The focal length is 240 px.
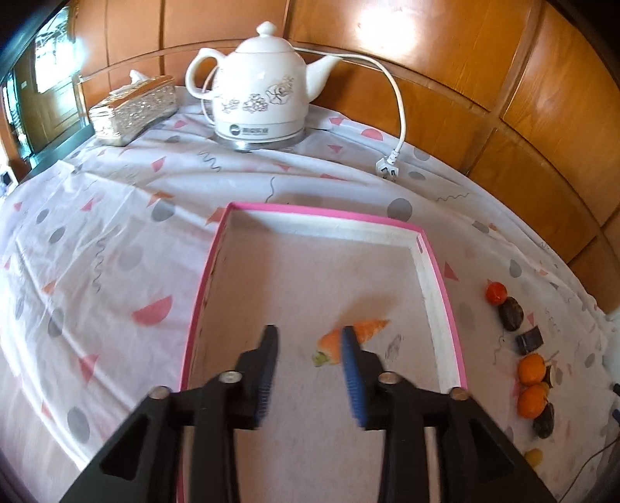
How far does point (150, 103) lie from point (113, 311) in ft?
1.372

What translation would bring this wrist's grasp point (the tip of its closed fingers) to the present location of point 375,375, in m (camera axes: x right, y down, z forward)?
(0.024, 0.003, -0.054)

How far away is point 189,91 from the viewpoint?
0.874ft

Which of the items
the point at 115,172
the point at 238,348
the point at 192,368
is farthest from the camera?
the point at 115,172

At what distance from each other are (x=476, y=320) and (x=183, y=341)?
279mm

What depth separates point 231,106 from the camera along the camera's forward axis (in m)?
0.252

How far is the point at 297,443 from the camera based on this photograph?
12.4 centimetres

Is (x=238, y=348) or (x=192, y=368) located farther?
(x=238, y=348)

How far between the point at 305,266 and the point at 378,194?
0.122 meters

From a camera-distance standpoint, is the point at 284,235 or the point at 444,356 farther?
the point at 284,235

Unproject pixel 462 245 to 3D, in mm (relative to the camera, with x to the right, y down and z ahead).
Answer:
(200, -32, 262)

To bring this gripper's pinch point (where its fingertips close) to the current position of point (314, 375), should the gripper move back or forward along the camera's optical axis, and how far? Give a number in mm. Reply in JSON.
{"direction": "forward", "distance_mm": 23}

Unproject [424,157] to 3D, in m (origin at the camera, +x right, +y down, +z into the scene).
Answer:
(0.197, -0.190, 0.338)

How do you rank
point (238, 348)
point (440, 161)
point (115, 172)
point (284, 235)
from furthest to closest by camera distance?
1. point (440, 161)
2. point (115, 172)
3. point (284, 235)
4. point (238, 348)

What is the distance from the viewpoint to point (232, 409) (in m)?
0.060

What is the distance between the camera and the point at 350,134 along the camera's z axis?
359mm

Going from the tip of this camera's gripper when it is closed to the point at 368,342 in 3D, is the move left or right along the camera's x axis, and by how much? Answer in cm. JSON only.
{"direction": "right", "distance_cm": 4.7}

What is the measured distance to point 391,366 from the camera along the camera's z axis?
163 mm

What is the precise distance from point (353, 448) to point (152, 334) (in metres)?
0.168

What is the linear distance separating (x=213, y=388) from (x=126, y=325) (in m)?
0.144

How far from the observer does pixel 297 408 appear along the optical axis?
13.8cm

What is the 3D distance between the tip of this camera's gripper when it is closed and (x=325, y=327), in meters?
0.047

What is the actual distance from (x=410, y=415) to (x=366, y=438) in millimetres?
108

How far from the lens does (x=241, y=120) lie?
271 millimetres

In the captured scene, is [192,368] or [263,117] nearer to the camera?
[192,368]

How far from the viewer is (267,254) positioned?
20.3cm

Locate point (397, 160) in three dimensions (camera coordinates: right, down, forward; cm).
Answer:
(15.2, -18.5, 35.3)
